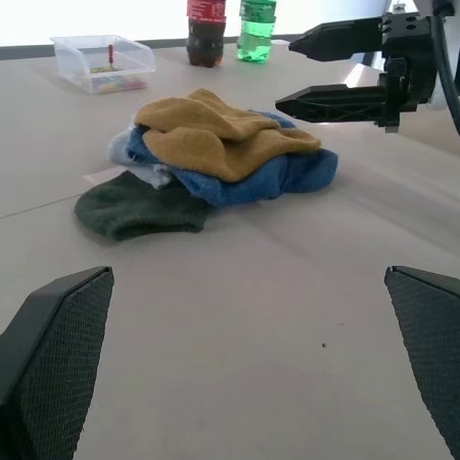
The longest measurement of the dark green sock is around 9.3cm.
The camera sees the dark green sock at a depth of 30.2cm.
